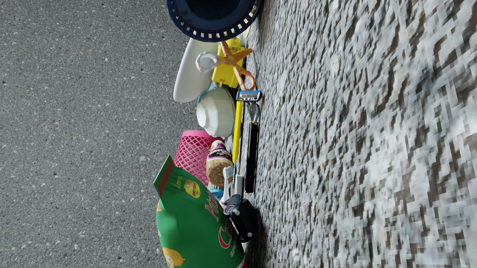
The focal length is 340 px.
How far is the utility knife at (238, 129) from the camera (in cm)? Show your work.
Edge pixels: (240, 101), (236, 167)
Real size across the view ≈ 12.6 cm
Apparent size = √((240 − 236)² + (167 − 101)²) = 66 px
Depth = focal length × real size ÷ apparent size = 340 × 12.6 ÷ 66 = 64.9 cm
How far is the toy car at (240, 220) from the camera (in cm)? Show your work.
Edge pixels: (231, 196), (252, 236)
Real size across the view ≈ 5.9 cm
Apparent size = √((252 − 231)² + (236 − 196)²) = 45 px
Depth = focal length × real size ÷ apparent size = 340 × 5.9 ÷ 45 = 44.6 cm
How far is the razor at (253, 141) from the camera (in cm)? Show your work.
Edge pixels: (255, 90), (246, 193)
Real size across the view ≈ 14.4 cm
Apparent size = √((255 − 246)² + (193 − 90)²) = 103 px
Depth = focal length × real size ÷ apparent size = 340 × 14.4 ÷ 103 = 47.5 cm
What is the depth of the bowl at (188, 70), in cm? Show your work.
Edge pixels: (196, 39), (185, 102)
Real size across the view ≈ 14.2 cm
Apparent size = √((196 − 185)² + (102 − 39)²) = 64 px
Depth = focal length × real size ÷ apparent size = 340 × 14.2 ÷ 64 = 75.4 cm
